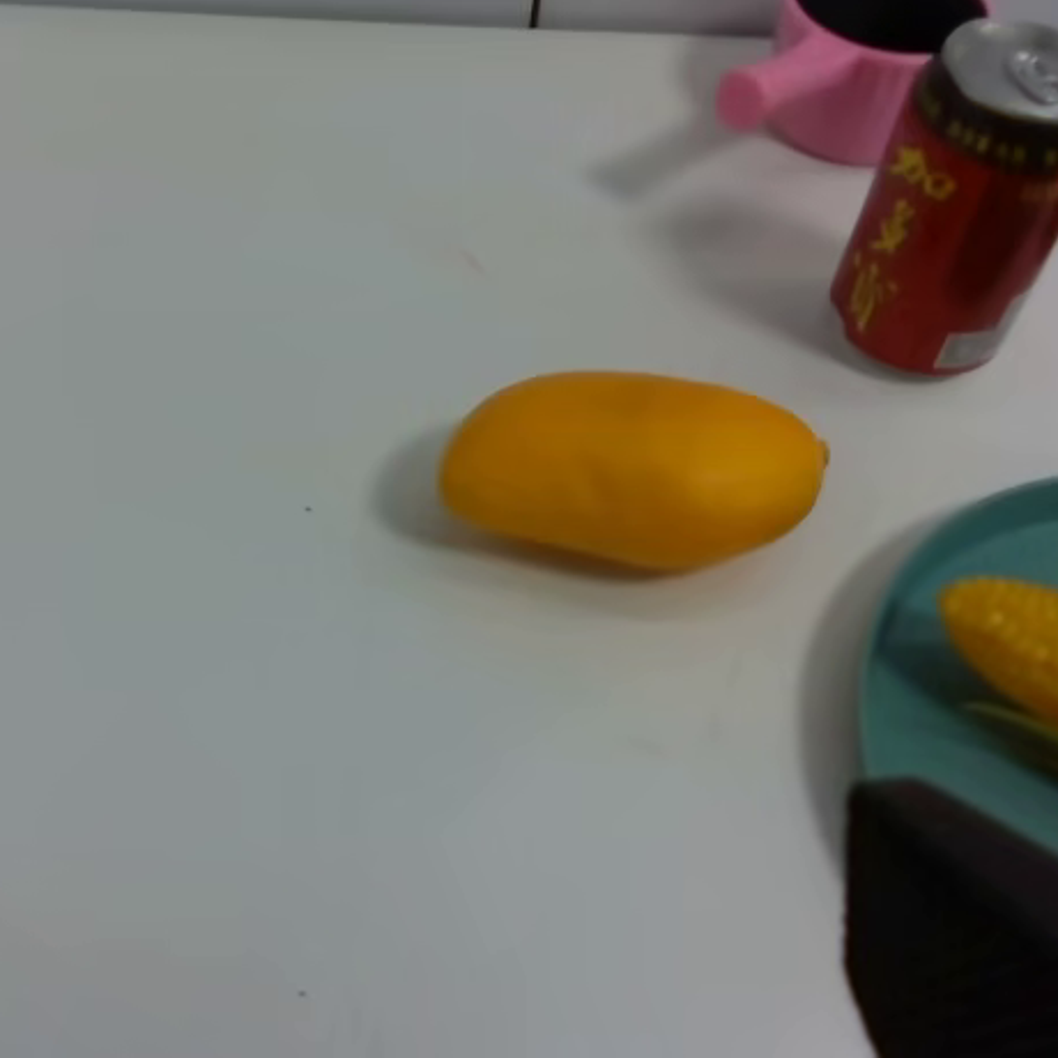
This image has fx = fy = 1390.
Query: Give your best guess for how wide the mango is. Measure in m. Digits only.
Result: 0.067
Query: Give me the longest visible dimension of the mango. Measure in m. Digits only.
Result: 0.120
